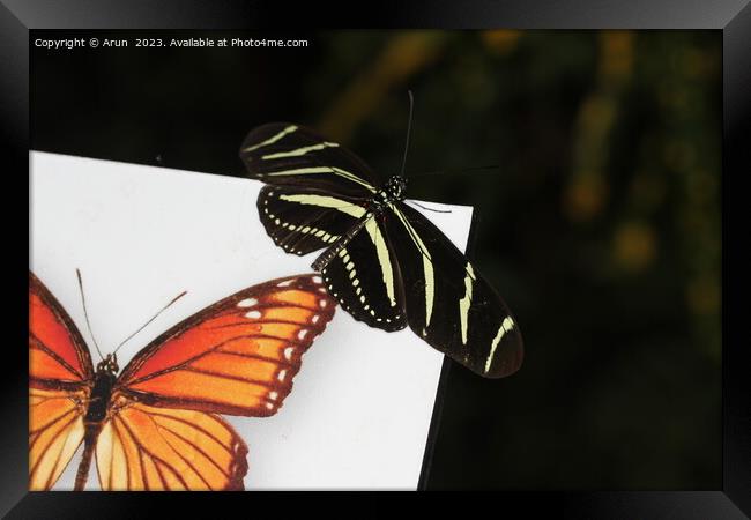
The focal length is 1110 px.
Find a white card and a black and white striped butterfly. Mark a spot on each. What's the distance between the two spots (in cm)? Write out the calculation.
White card: pixel (217, 262), depth ≈ 26.5 cm
Black and white striped butterfly: pixel (377, 247), depth ≈ 24.6 cm
Difference across the image ≈ 3.8 cm
Depth difference = 26.5 - 24.6 = 1.9 cm
Distance = √(difference across the image² + depth difference²) = √(3.8² + 1.9²) = 4.2 cm
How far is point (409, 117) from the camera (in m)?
0.319
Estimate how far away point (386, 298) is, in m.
0.243
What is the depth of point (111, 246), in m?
0.267
